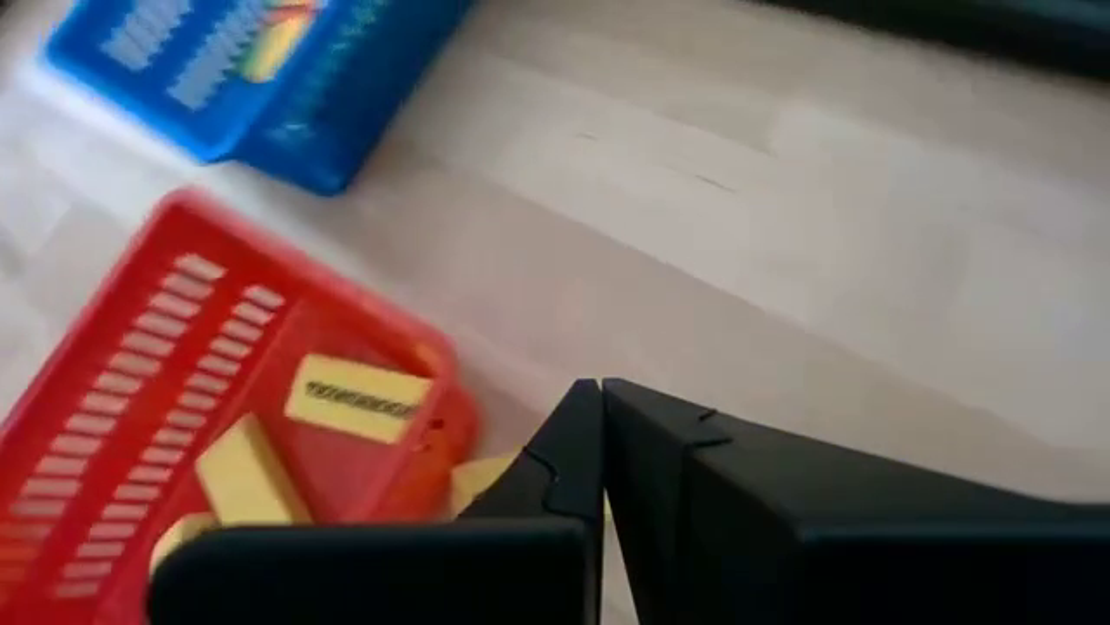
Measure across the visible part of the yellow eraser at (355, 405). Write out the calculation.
True size ≈ 2.2 cm
Edge pixels: (349, 433), (366, 364)
Apparent size = sqrt((366 - 349)^2 + (433 - 364)^2) = 71 px
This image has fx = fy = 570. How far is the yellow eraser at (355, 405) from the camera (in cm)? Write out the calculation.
Depth = focal length * true size / apparent size = 570 * 2.2 / 71 = 17.7 cm
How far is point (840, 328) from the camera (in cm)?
15.7
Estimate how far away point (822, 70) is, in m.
0.182
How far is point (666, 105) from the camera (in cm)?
19.4
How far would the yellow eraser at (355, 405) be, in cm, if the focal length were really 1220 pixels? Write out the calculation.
Depth = focal length * true size / apparent size = 1220 * 2.2 / 71 = 37.8 cm
